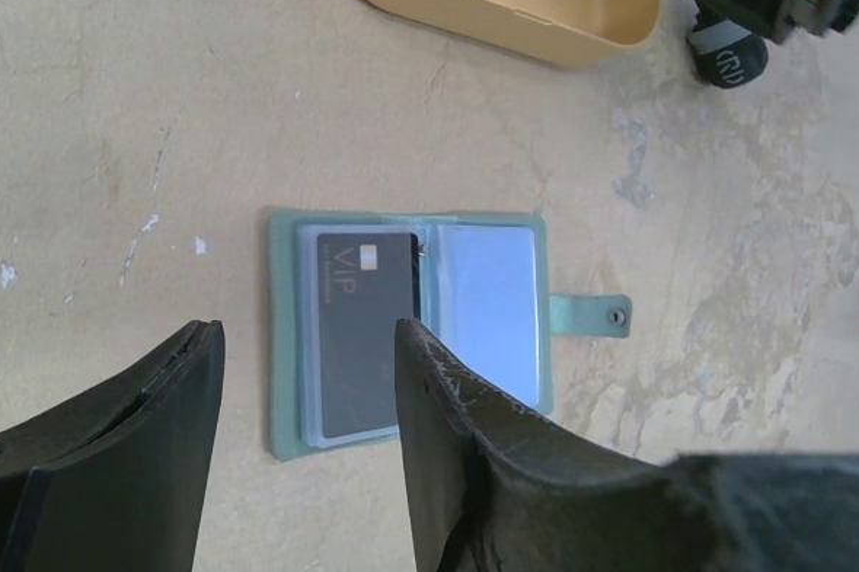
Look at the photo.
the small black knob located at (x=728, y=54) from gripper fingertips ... 384 millimetres
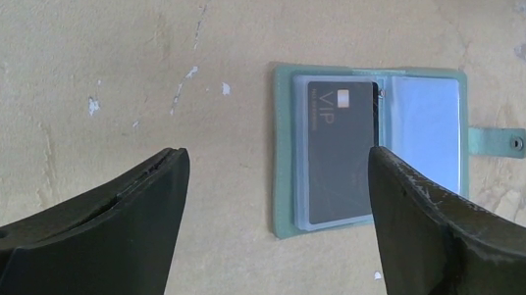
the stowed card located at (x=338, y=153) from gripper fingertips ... 118 millimetres
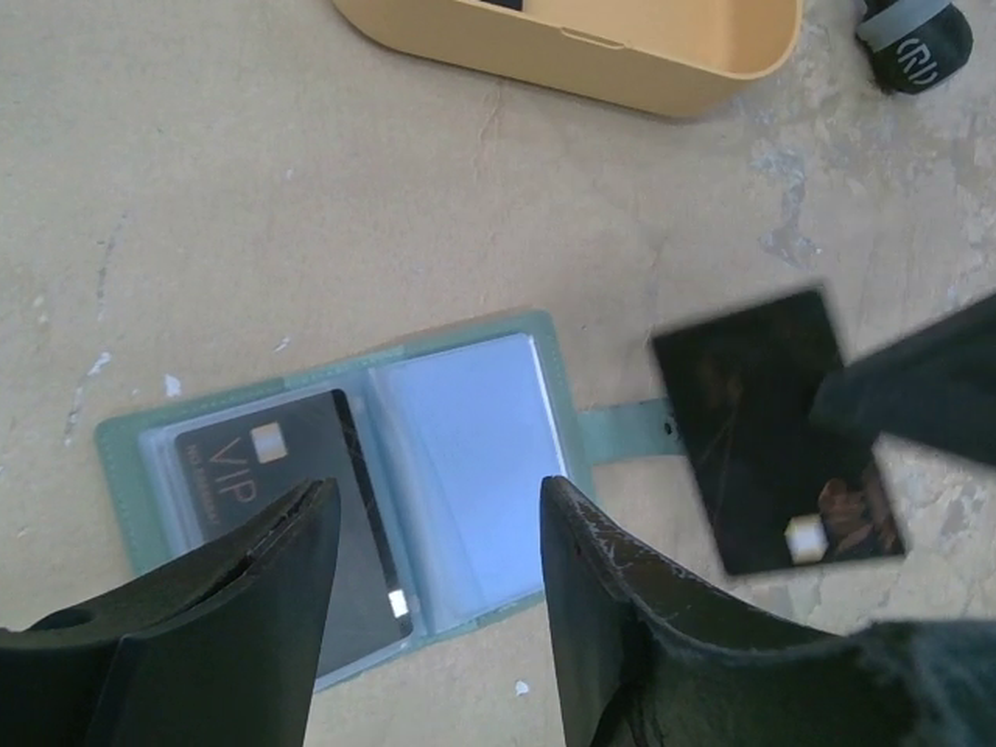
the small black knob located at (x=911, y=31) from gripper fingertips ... 326 millimetres
